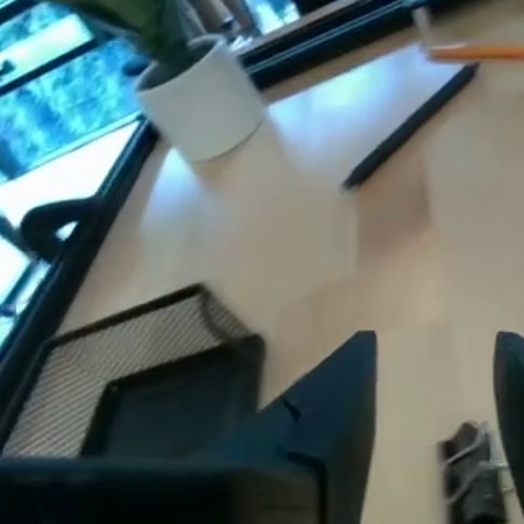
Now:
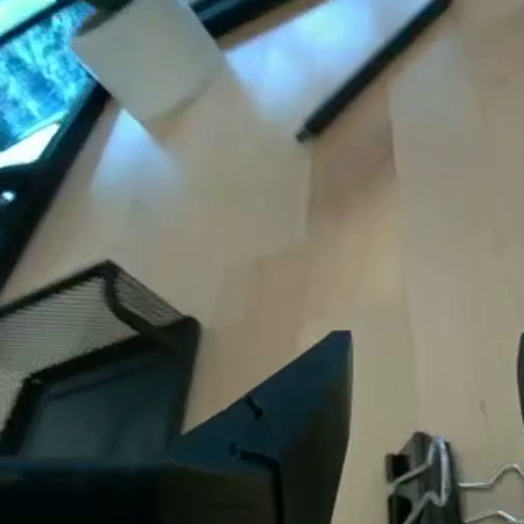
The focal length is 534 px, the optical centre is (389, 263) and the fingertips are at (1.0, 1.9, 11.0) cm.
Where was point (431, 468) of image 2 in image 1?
[478, 449]
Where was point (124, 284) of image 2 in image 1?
[215, 304]
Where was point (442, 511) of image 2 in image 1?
[490, 482]
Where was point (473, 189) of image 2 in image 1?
[501, 234]
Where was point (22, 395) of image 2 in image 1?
[102, 400]
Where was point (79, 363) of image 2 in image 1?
[154, 374]
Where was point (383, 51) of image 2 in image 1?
[419, 114]
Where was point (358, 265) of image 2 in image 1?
[404, 294]
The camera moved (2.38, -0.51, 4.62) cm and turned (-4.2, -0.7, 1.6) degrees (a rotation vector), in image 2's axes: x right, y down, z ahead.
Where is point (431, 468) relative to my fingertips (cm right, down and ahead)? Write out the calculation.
Same point in image 1: (478, 449)
Lens distortion: small
Without the rotation = (478, 449) rotated by (4.2, 0.7, -1.6) degrees = (487, 404)
Disparity in y = 404 - 468 = -64 px
Pixels from centre = 404 - 263 = 141 px
Depth = (focal length * move down - pixels from centre * move ahead) / disparity = (534 * (-0.51) - 141 * 4.62) / (-64) = (-272.34 - 651.42) / (-64) = -923.76 / (-64) = 14.4 cm
Right of the camera = (x - centre x) * depth / focal length = (431 - 389) * 14.4 / 534 = 1.1 cm
Down from the camera = (y - centre y) * depth / focal length = (468 - 263) * 14.4 / 534 = 5.5 cm
From the fingertips = (right, down, depth) - fingertips = (1.1, 5.5, 14.4) - (1.0, 1.9, 11.0) = (0.1, 3.6, 3.4) cm
Would the fingertips close on that exact spot? no
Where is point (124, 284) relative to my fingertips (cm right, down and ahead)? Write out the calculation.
Same point in image 1: (215, 304)
Lens distortion: small
Without the rotation = (215, 304) rotated by (4.2, 0.7, -1.6) degrees = (223, 269)
Disparity in x = 223 - 124 = 99 px
Pixels from centre = 223 - 389 = -166 px
Depth = (focal length * move right - pixels from centre * move ahead) / disparity = (534 * 2.38 - (-166) * 4.62) / 99 = (1270.92 - (-766.92)) / 99 = 2037.84 / 99 = 20.6 cm
Right of the camera = (x - centre x) * depth / focal length = (124 - 389) * 20.6 / 534 = -10.2 cm
Down from the camera = (y - centre y) * depth / focal length = (284 - 263) * 20.6 / 534 = 0.8 cm
From the fingertips = (right, down, depth) - fingertips = (-10.2, 0.8, 20.6) - (1.0, 1.9, 11.0) = (-11.2, -1.1, 9.6) cm
Would the fingertips close on that exact spot? no
